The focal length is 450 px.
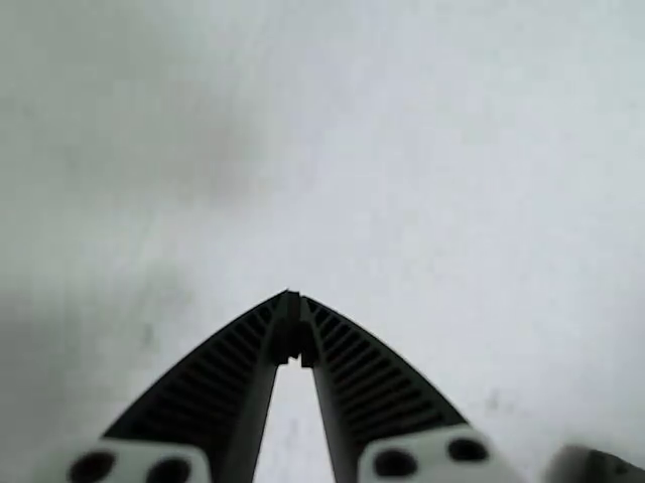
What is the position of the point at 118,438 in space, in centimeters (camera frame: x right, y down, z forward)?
(-3.5, 3.4, 7.9)

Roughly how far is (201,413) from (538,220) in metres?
0.14

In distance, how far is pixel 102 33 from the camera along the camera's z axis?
14.6cm

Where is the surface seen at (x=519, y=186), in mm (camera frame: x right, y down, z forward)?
(73, -20, 168)

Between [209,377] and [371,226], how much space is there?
8.7 centimetres

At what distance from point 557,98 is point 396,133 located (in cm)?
6.1

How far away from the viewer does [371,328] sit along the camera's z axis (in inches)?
6.63

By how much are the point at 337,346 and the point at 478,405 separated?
0.326ft

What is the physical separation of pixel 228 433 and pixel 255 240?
85 mm

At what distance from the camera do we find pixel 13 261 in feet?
0.50

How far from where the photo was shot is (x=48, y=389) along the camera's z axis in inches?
6.24

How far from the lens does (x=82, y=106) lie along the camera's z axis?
0.485ft

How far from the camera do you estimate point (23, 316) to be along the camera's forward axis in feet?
0.51

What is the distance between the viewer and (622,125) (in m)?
0.17

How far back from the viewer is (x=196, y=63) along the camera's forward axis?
0.15m

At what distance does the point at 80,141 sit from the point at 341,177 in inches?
3.42

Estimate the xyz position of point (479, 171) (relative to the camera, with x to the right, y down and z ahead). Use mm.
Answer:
(57, -25, 166)

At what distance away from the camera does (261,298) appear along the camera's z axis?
16.3 centimetres
